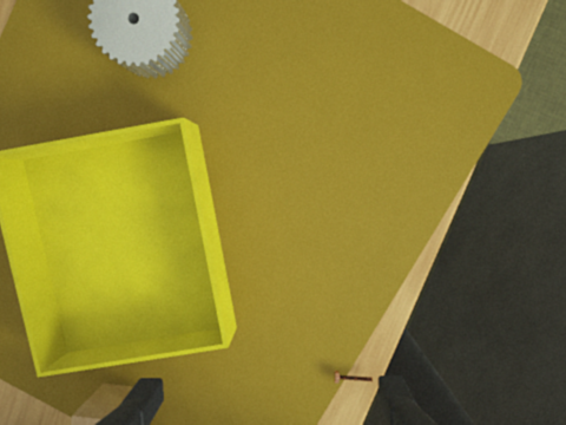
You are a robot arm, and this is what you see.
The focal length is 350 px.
Q: fingertip offset to the tray @ (113, 247) in gripper frame?
10.7 centimetres to the left; 2.5 centimetres up; 10.7 centimetres forward
Q: fingertip offset to the gear in gripper frame?
7.4 centimetres to the left; 14.4 centimetres up; 8.9 centimetres forward
Q: fingertip offset to the spot at (267, 97) in gripper frame?
0.9 centimetres to the left; 11.8 centimetres up; 11.2 centimetres forward
